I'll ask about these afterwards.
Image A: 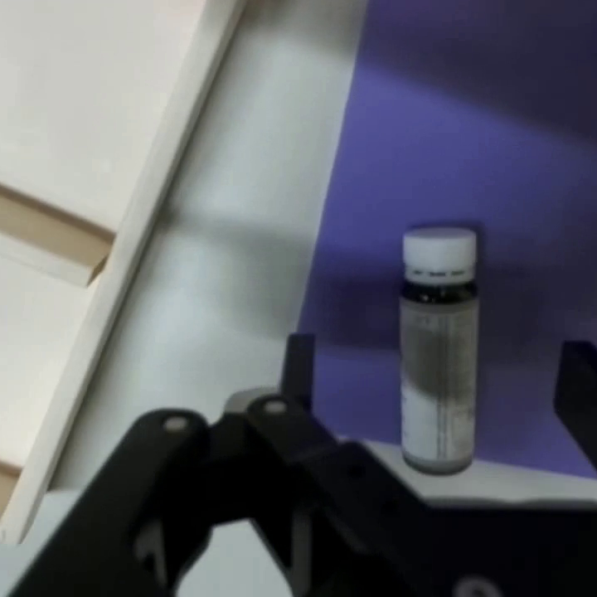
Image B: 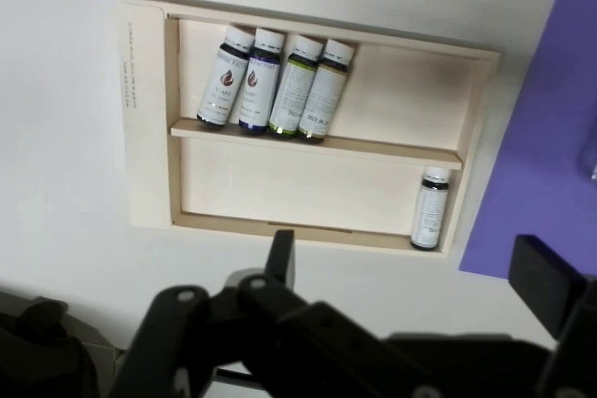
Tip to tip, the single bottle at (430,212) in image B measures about 7.7 cm.
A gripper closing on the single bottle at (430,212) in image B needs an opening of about 2.4 cm.
